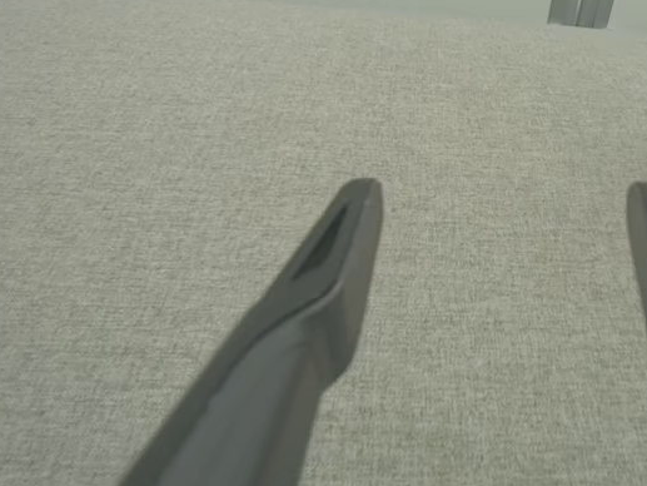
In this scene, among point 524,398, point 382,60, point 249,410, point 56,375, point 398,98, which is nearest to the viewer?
point 249,410

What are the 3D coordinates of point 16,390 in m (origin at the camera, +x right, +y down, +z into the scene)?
(-0.084, 0.041, 0.204)

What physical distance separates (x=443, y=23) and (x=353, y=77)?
0.339 feet

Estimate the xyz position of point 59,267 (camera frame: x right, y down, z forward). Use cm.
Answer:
(-8.6, 0.7, 23.5)

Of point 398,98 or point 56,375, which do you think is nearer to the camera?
point 56,375

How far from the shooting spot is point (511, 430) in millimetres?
177

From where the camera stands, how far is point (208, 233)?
24.0 cm

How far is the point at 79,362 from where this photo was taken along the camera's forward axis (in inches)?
8.18

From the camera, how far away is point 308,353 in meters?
0.08

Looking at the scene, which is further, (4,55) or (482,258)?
(4,55)

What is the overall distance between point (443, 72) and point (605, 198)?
0.409 ft

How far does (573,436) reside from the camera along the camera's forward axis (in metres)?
0.17

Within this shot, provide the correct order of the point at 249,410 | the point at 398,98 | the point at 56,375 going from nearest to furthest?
the point at 249,410, the point at 56,375, the point at 398,98

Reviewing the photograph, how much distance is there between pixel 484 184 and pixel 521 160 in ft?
0.08

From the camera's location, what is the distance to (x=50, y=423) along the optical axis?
7.69 inches

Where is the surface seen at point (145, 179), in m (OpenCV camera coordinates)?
(-0.068, -0.026, 0.264)

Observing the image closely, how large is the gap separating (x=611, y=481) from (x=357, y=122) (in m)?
0.18

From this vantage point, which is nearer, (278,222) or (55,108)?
(278,222)

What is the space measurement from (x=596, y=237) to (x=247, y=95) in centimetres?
17.9

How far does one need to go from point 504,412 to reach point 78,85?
0.25 meters

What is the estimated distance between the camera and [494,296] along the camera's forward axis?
20.8 centimetres

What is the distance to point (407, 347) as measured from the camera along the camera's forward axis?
0.20 m

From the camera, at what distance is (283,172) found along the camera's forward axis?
0.858 ft
